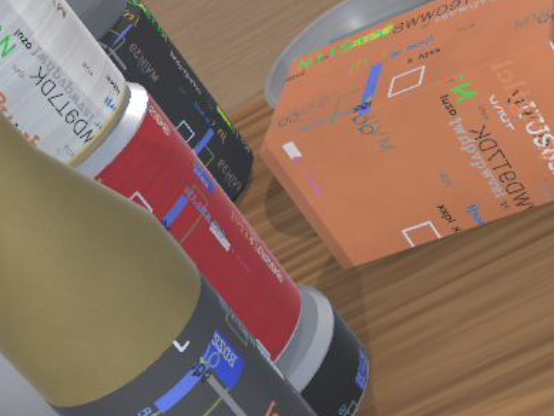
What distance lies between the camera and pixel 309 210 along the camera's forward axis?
0.569m

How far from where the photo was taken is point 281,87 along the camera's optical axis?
68.8 cm

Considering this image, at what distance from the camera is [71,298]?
1.223 ft

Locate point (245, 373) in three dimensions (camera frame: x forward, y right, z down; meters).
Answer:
(0.407, -0.009, 0.050)

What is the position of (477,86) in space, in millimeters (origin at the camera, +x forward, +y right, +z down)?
(510, 77, -47)

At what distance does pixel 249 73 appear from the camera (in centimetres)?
296.2

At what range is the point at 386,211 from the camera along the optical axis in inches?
22.04

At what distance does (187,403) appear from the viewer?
39.3 centimetres

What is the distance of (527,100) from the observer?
50.9cm

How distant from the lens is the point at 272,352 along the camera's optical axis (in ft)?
1.608

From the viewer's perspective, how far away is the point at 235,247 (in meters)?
0.482

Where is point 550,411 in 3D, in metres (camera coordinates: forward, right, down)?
(0.450, 0.092, 0.069)
